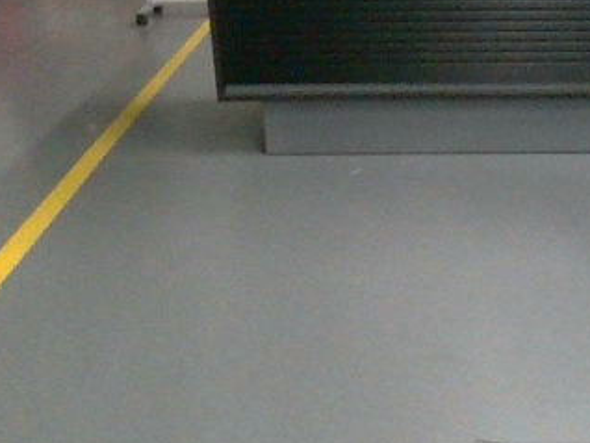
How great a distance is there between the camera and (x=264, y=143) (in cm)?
195.2

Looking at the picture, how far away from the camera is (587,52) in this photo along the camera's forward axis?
165.0 cm

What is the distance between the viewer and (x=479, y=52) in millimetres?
1670

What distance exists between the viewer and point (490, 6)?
5.356ft
